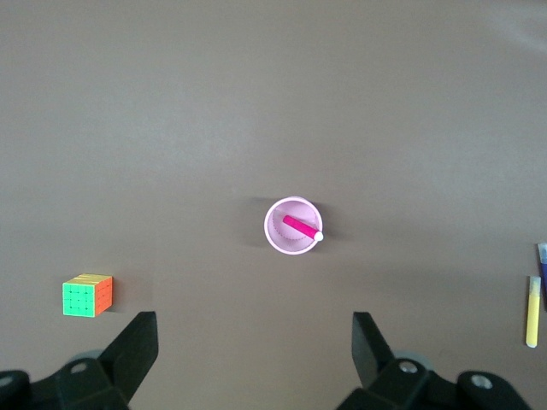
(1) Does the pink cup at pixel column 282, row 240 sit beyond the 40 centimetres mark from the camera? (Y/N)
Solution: Y
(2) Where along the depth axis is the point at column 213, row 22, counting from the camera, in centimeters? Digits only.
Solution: 59.3
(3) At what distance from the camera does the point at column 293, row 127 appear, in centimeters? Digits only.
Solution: 60.0
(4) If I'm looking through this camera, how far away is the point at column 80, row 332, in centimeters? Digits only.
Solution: 66.4
